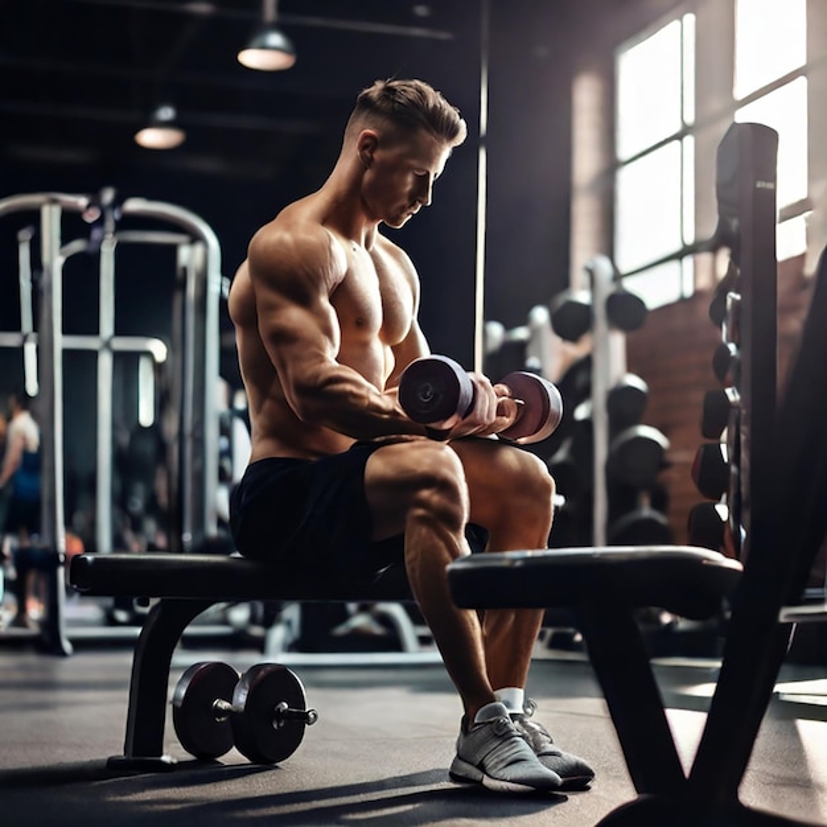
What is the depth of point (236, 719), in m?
2.256
